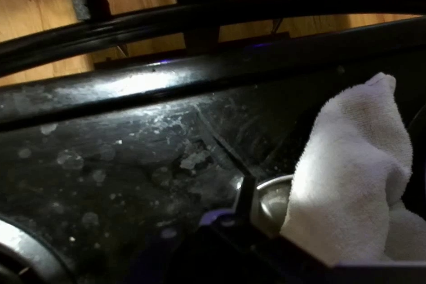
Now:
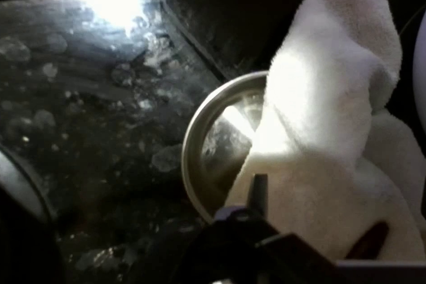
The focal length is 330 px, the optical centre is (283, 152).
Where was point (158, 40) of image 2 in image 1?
[193, 144]
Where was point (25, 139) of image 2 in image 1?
[71, 239]
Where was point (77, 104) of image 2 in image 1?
[120, 204]
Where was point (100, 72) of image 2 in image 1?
[142, 175]
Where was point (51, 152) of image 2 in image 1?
[93, 250]
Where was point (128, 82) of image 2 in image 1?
[166, 183]
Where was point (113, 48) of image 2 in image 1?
[154, 154]
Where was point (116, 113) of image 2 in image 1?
[153, 211]
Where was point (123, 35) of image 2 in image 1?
[164, 142]
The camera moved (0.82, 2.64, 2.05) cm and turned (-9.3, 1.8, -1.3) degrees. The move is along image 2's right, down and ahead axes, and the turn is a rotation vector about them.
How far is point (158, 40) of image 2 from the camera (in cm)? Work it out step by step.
Same point in image 1: (193, 144)
Lens distortion: small
With the camera's turn undone = (193, 144) rotated by (9.3, -1.8, 1.3) degrees = (181, 87)
Disparity in y = 87 - 40 = 47 px
Pixels from centre = 87 - 152 = -65 px
Depth = (focal length * move down - pixels from centre * move ahead) / disparity = (330 * 2.64 - (-65) * 2.05) / 47 = (871.2 - (-133.25)) / 47 = 1004.45 / 47 = 21.4 cm
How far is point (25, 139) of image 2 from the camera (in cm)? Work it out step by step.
Same point in image 1: (71, 239)
Lens distortion: small
With the camera's turn undone = (71, 239) rotated by (9.3, -1.8, 1.3) degrees = (61, 180)
Disparity in y = 180 - 139 = 41 px
Pixels from centre = 180 - 152 = 28 px
Depth = (focal length * move down - pixels from centre * move ahead) / disparity = (330 * 2.64 - 28 * 2.05) / 41 = (871.2 - 57.4) / 41 = 813.8 / 41 = 19.8 cm
